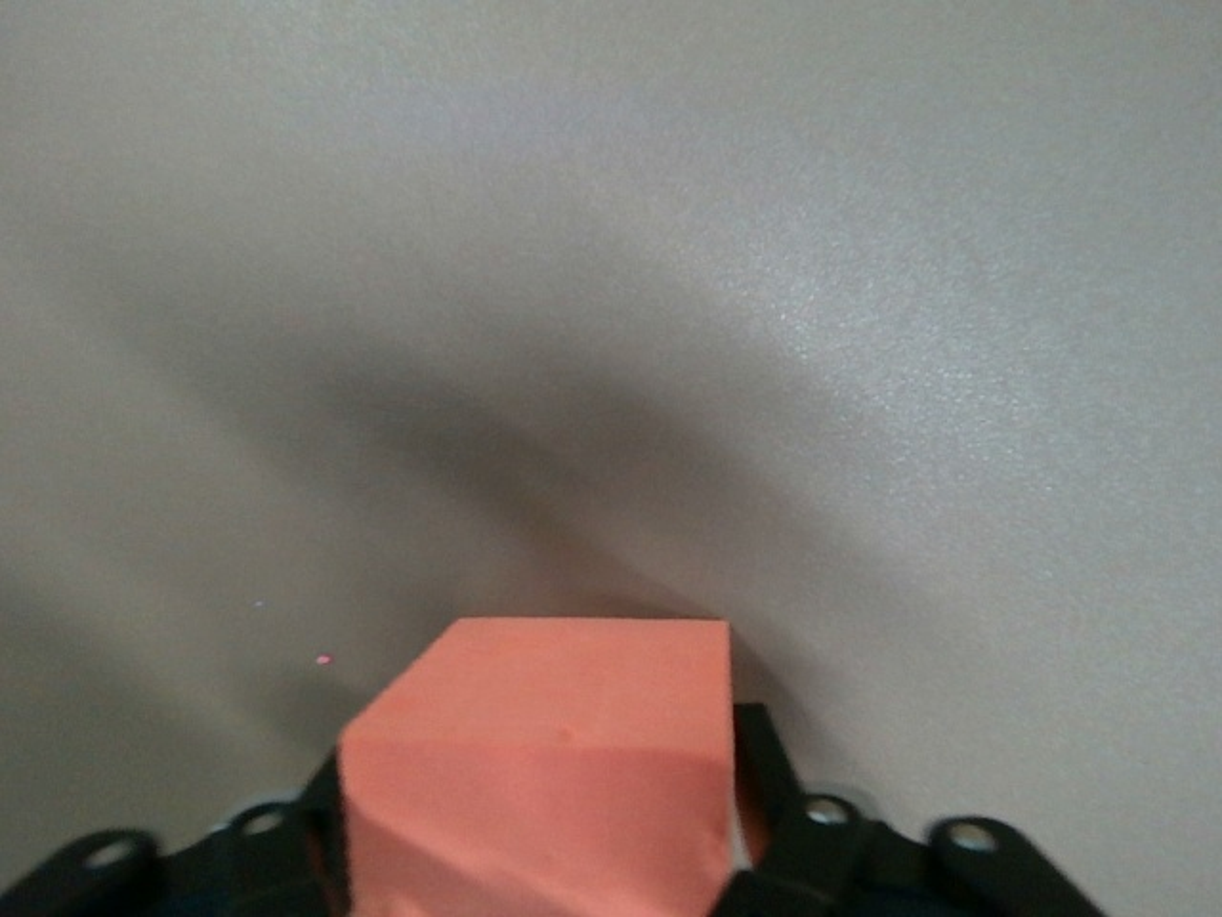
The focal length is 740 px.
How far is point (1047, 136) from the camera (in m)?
0.142
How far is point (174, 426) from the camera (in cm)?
17.4
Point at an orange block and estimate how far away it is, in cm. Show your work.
Location: (541, 772)
Endpoints: (340, 767), (732, 767)
Apparent size = 732 − 340 = 392 px
Physical size ≈ 5.6 cm
Distance = focal length × physical size / apparent size = 740 × 5.6 / 392 = 10.6 cm
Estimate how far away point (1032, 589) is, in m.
0.153
